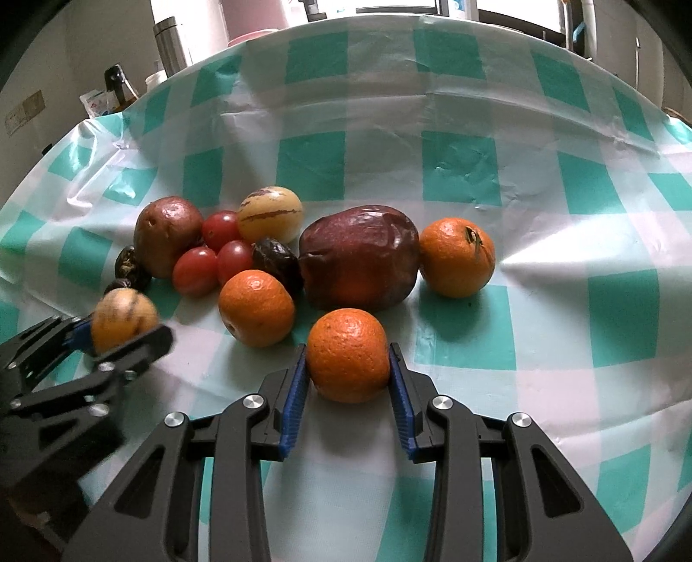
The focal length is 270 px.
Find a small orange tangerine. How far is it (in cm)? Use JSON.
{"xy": [348, 355], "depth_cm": 9.5}
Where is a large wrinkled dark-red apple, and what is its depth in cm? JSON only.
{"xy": [361, 257], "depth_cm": 11.8}
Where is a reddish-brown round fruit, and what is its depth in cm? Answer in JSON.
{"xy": [168, 236], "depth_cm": 15.5}
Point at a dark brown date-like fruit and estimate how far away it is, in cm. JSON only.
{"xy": [277, 262], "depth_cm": 13.9}
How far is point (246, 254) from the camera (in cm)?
15.6
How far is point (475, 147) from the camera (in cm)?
15.8
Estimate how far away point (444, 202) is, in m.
0.166
